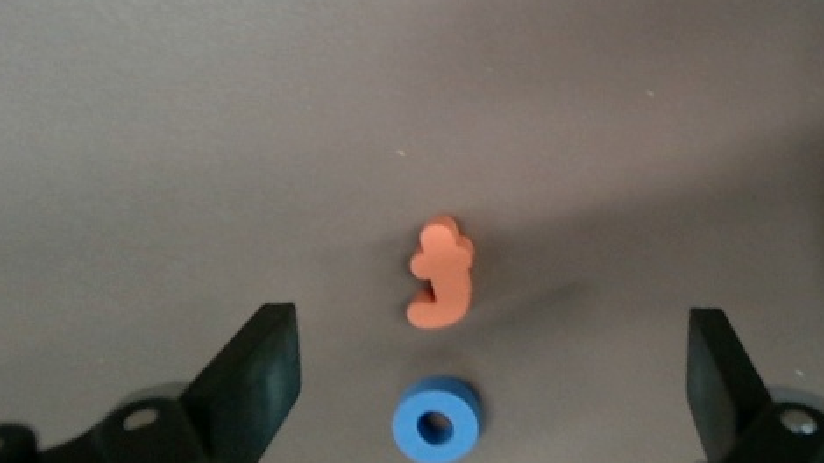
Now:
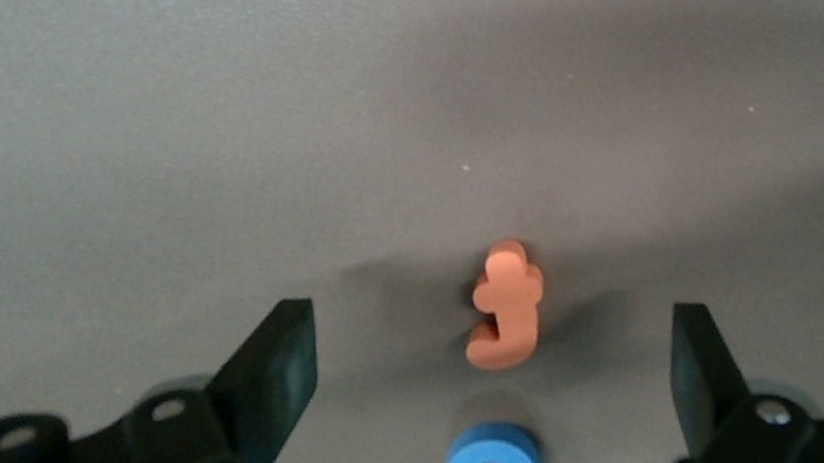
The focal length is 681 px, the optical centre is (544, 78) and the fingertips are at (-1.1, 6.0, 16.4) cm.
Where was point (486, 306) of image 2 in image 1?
[422, 274]
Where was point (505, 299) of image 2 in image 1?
[439, 266]
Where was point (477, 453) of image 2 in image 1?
[422, 402]
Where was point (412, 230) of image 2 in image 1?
[355, 209]
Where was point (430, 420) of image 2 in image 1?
[377, 374]
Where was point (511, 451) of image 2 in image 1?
[451, 400]
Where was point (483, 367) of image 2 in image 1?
[422, 326]
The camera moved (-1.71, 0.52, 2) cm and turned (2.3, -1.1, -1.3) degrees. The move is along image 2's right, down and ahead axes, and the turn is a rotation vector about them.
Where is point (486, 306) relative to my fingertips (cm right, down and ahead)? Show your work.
Match in image 1: (422, 274)
Lens distortion: small
With the camera's turn undone = (422, 274) rotated by (-2.3, 1.1, 1.3) degrees = (429, 301)
Shift in x = 429 - 486 = -57 px
Pixels from centre = 429 - 544 = -115 px
Depth = (focal length * move right - pixels from centre * move ahead) / shift = (681 * (-1.71) - (-115) * 2) / (-57) = (-1164.51 - (-230)) / (-57) = -934.51 / (-57) = 16.4 cm
Right of the camera = (x - centre x) * depth / focal length = (486 - 544) * 16.4 / 681 = -1.4 cm
Down from the camera = (y - centre y) * depth / focal length = (306 - 78) * 16.4 / 681 = 5.5 cm
Offset = (right, down, depth) - fingertips = (-1.4, 5.5, 16.4) - (-1.1, 6.0, 16.4) = (-0.3, -0.5, 0.0) cm
Would the fingertips close on that exact spot? yes
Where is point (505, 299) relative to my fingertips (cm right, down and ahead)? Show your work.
Match in image 1: (439, 266)
Lens distortion: small
With the camera's turn undone = (439, 266) rotated by (-2.3, 1.1, 1.3) degrees = (447, 293)
Shift in x = 447 - 505 = -58 px
Pixels from centre = 447 - 544 = -97 px
Depth = (focal length * move right - pixels from centre * move ahead) / shift = (681 * (-1.71) - (-97) * 2) / (-58) = (-1164.51 - (-194)) / (-58) = -970.51 / (-58) = 16.7 cm
Right of the camera = (x - centre x) * depth / focal length = (505 - 544) * 16.7 / 681 = -1.0 cm
Down from the camera = (y - centre y) * depth / focal length = (299 - 78) * 16.7 / 681 = 5.4 cm
Offset = (right, down, depth) - fingertips = (-1.0, 5.4, 16.7) - (-1.1, 6.0, 16.4) = (0.1, -0.6, 0.3) cm
Would the fingertips close on that exact spot? yes
